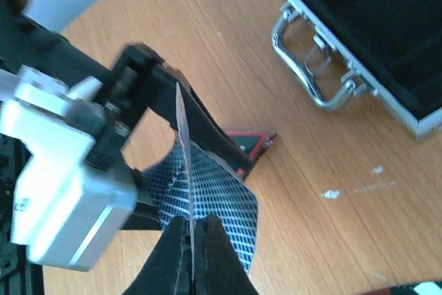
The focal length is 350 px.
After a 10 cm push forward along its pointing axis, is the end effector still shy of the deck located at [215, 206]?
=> no
